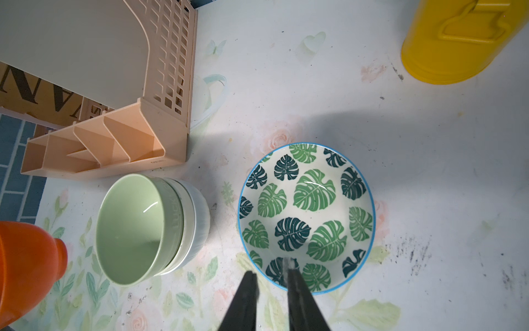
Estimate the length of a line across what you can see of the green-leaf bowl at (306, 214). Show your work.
Real span: about 12.3 cm
Opposite edges: (238, 207), (376, 228)
Apparent span = sqrt((376 - 238)^2 + (228 - 207)^2) = 140 px
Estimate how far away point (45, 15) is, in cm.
22.3
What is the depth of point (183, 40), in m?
0.364
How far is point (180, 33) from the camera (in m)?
0.355
